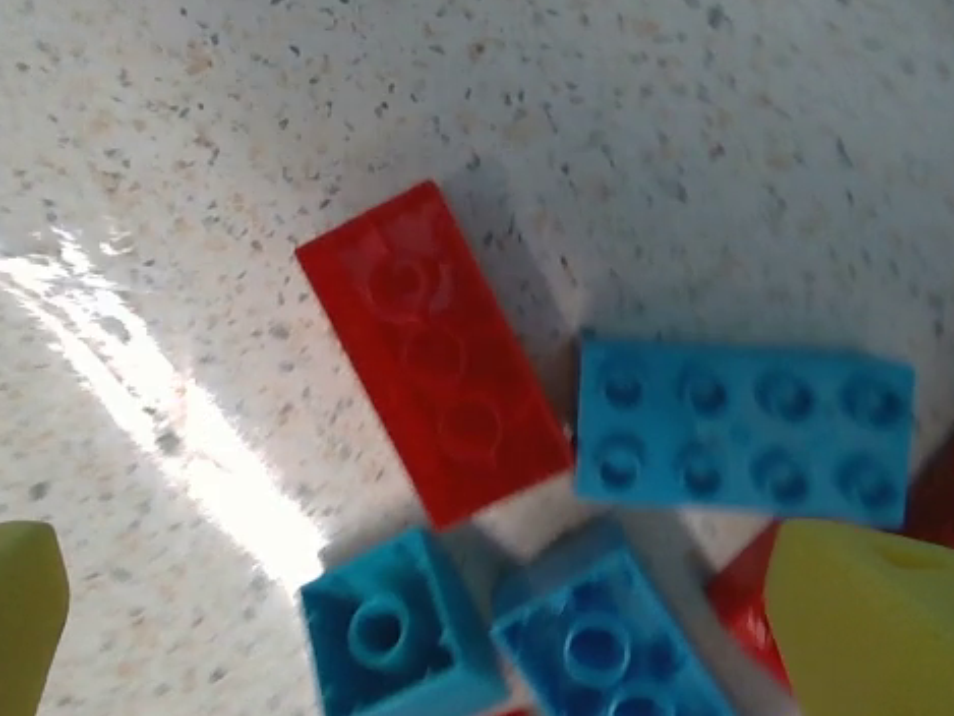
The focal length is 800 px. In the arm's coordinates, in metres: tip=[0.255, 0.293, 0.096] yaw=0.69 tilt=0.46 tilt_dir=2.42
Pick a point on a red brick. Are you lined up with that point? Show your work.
Red brick: pixel (436, 356)
Spot straight below the gripper: (438, 434)
Offset right in the image ~ 0.000 m
Offset up in the image ~ 0.016 m
Image right, in the arm's axes = (cos(yaw), sin(yaw)) = (cos(0.69), sin(0.69)) = (0.771, 0.637)
Image up, in the arm's axes = (-sin(yaw), cos(yaw)) = (-0.637, 0.771)
Move = offset right * image right + offset up * image up = 0.000 * (0.771, 0.637) + 0.016 * (-0.637, 0.771) = (-0.010, 0.012) m
Target = tip + move = (0.255, 0.293) + (-0.010, 0.012) = (0.245, 0.305) m
Distance to move = sqrt((-0.010)**2 + 0.012**2) = 0.016 m
Lined up (within 0.02 m)? 0.016 < 0.02, so yes
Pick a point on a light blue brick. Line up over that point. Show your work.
Light blue brick: pixel (745, 428)
Spot straight below the gripper: (438, 434)
Offset right in the image ~ 0.060 m
Offset up in the image ~ 0.001 m
Image right, in the arm's axes = (cos(yaw), sin(yaw)) = (cos(0.69), sin(0.69)) = (0.771, 0.637)
Image up, in the arm's axes = (-sin(yaw), cos(yaw)) = (-0.637, 0.771)
Move = offset right * image right + offset up * image up = 0.060 * (0.771, 0.637) + 0.001 * (-0.637, 0.771) = (0.046, 0.039) m
Target = tip + move = (0.255, 0.293) + (0.046, 0.039) = (0.301, 0.332) m
Distance to move = sqrt(0.046**2 + 0.039**2) = 0.060 m
Lined up already (within 0.02 m)? 0.060 >= 0.02, so no
